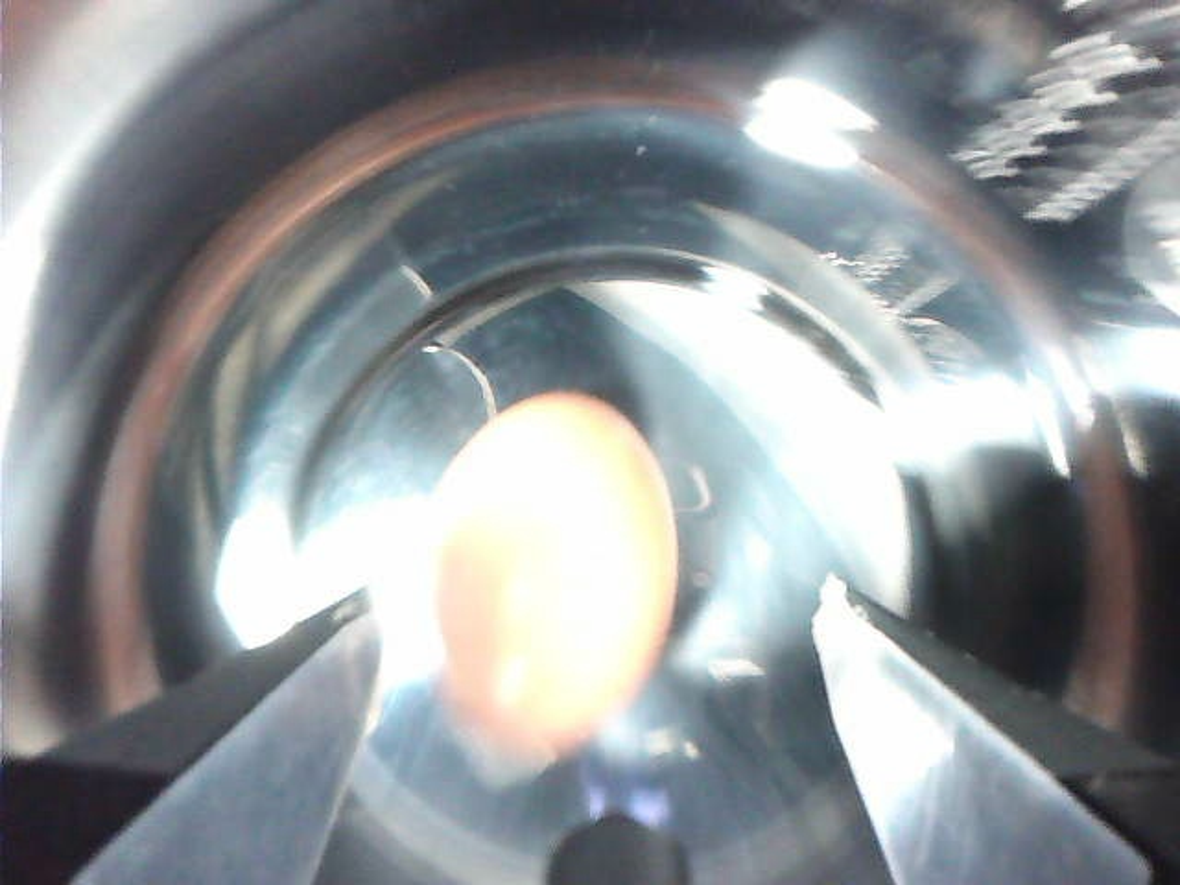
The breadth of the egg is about 1.4 inches.
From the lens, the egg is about 4.8 inches away.
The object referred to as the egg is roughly 2.1 inches long.
